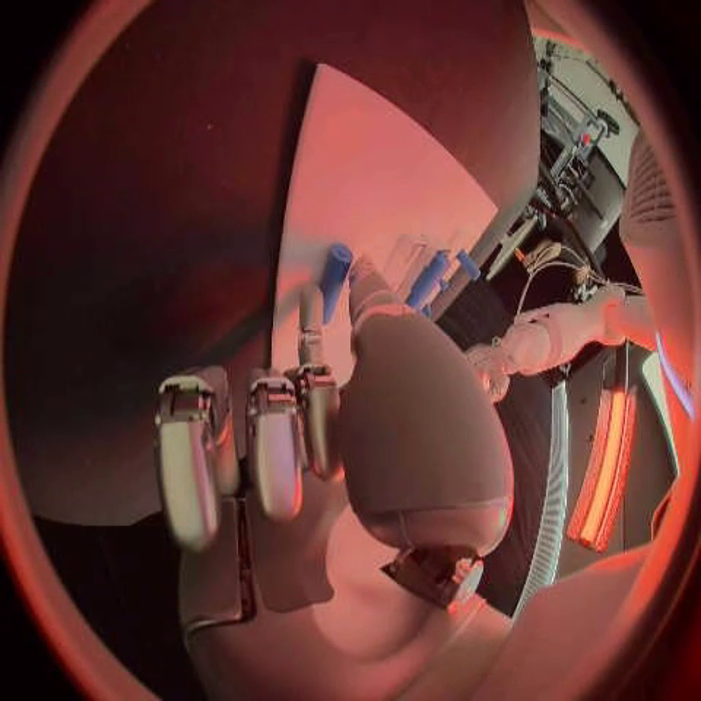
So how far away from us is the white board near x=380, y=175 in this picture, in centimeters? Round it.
about 10 cm
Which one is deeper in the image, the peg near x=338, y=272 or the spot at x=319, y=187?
the peg near x=338, y=272
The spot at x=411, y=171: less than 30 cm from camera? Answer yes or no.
yes
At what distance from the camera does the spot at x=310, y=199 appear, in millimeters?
about 85 mm
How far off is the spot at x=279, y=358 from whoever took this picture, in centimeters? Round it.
about 17 cm
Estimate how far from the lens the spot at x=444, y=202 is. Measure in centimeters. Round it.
about 16 cm
